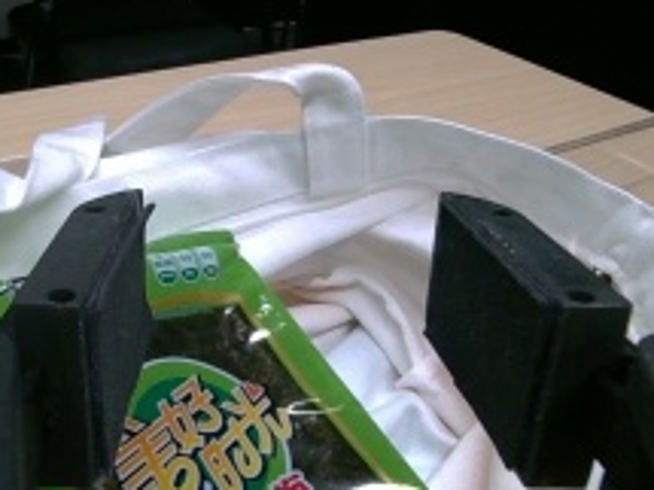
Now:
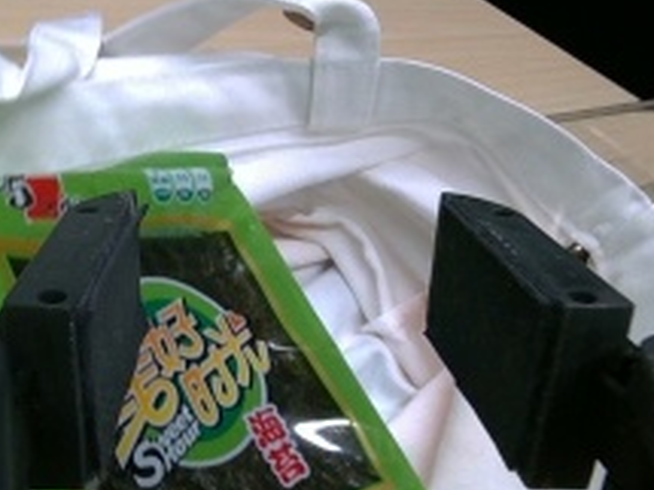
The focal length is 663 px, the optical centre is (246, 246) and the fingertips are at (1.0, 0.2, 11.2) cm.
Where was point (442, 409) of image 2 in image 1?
[484, 457]
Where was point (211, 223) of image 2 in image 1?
[220, 298]
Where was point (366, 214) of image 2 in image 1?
[383, 269]
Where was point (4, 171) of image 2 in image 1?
[11, 275]
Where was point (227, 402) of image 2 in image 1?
[251, 473]
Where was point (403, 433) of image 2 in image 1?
[445, 487]
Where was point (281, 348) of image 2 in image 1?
[303, 412]
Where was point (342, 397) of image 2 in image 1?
[370, 455]
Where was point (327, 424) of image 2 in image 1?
[358, 485]
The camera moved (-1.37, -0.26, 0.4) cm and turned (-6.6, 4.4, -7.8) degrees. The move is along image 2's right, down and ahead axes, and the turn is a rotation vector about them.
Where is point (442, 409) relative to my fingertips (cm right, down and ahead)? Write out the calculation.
In image 1: (484, 457)
Lens distortion: small
Corrected for the turn = (484, 457) rotated by (6.6, -4.4, 7.8) degrees = (398, 397)
Shift in x = 398 - 442 = -44 px
Pixels from centre = 398 - 246 = 152 px
Depth = (focal length × move right - pixels from centre × move ahead) / shift = (663 × (-1.37) - 152 × 0.4) / (-44) = (-908.31 - 60.8) / (-44) = -969.11 / (-44) = 22.0 cm
Right of the camera = (x - centre x) × depth / focal length = (442 - 246) × 22.0 / 663 = 6.5 cm
Down from the camera = (y - centre y) × depth / focal length = (409 - 246) × 22.0 / 663 = 5.4 cm
From the fingertips = (right, down, depth) - fingertips = (6.5, 5.4, 22.0) - (1.0, 0.2, 11.2) = (5.5, 5.2, 10.8) cm
Between the fingers? no
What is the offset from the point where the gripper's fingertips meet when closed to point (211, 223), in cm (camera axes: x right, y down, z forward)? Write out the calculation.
In image 1: (220, 298)
Lens distortion: small
Corrected for the turn = (220, 298) rotated by (6.6, -4.4, 7.8) degrees = (167, 214)
Shift in x = 167 - 211 = -44 px
Pixels from centre = 167 - 246 = -79 px
Depth = (focal length × move right - pixels from centre × move ahead) / shift = (663 × (-1.37) - (-79) × 0.4) / (-44) = (-908.31 - (-31.6)) / (-44) = -876.71 / (-44) = 19.9 cm
Right of the camera = (x - centre x) × depth / focal length = (211 - 246) × 19.9 / 663 = -1.1 cm
Down from the camera = (y - centre y) × depth / focal length = (223 - 246) × 19.9 / 663 = -0.7 cm
From the fingertips = (right, down, depth) - fingertips = (-1.1, -0.7, 19.9) - (1.0, 0.2, 11.2) = (-2.1, -0.9, 8.7) cm
Between the fingers? no
